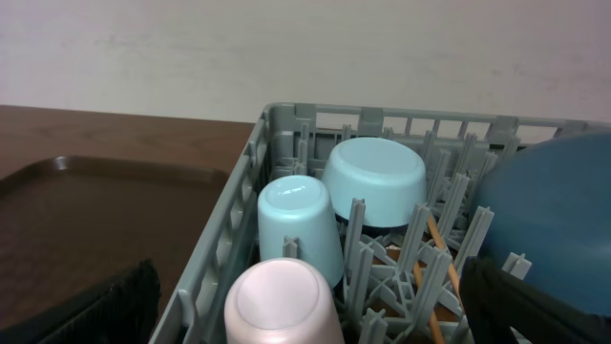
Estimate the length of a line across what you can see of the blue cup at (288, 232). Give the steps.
True span ≈ 6.3 cm
Edge pixels: (258, 234), (337, 230)
Apparent span = √((337 − 258)² + (234 − 230)²) = 79 px
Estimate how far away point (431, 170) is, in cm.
41.0
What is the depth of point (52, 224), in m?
0.349
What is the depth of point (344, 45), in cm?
53.9
